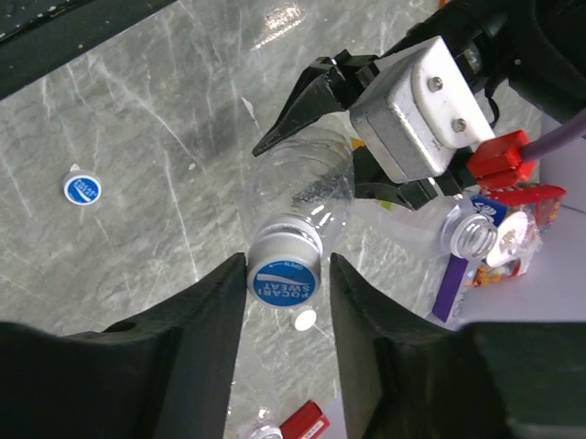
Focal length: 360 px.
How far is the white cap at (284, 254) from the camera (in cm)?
15.3
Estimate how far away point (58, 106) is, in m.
0.301
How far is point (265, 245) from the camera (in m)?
0.146
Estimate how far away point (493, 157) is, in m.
0.137
